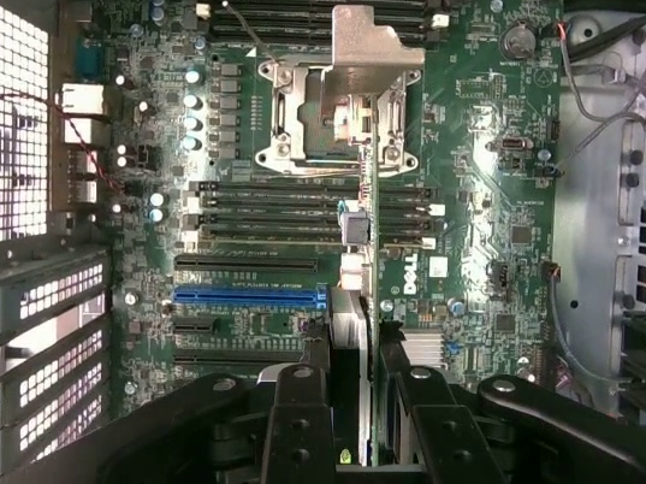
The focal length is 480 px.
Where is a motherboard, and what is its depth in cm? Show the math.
Position in the image: (239, 218)
Edges: (117, 190), (552, 195)
Size in pixels = sqrt((552 - 117)^2 + (195 - 190)^2) = 435 px
Actual size: about 27.3 cm
Distance from the camera = focal length * actual size / size in pixels = 480 * 27.3 / 435 = 30.1 cm
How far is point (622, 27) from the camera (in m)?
0.32
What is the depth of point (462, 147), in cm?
30.3
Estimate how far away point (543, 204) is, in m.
0.31
